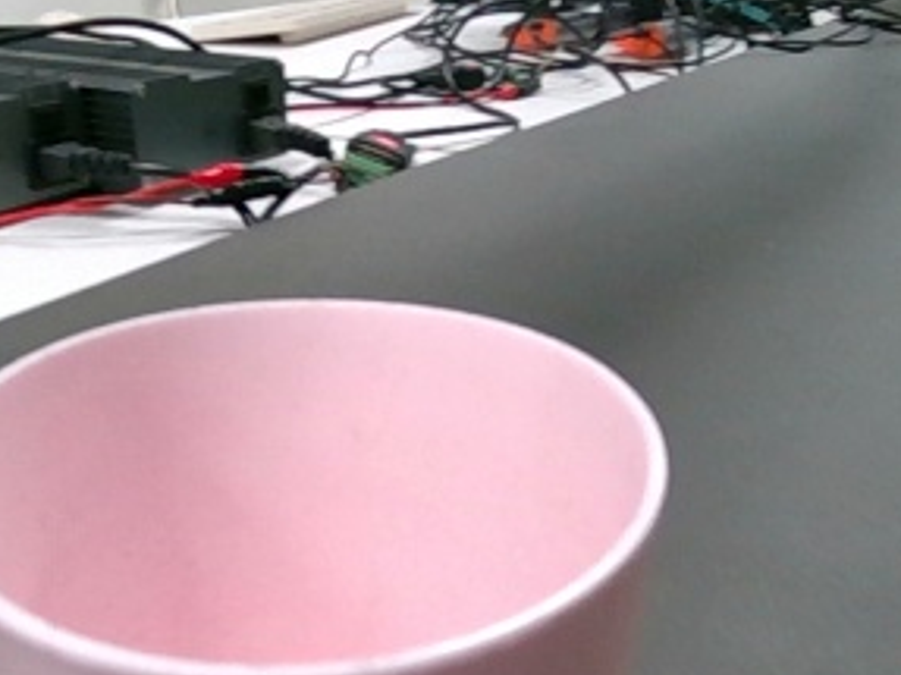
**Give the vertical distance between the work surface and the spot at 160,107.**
42mm

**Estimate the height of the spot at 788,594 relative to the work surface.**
0mm

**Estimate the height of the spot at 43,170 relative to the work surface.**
18mm

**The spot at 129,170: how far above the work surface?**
18mm

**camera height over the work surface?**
138mm

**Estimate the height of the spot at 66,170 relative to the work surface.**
18mm

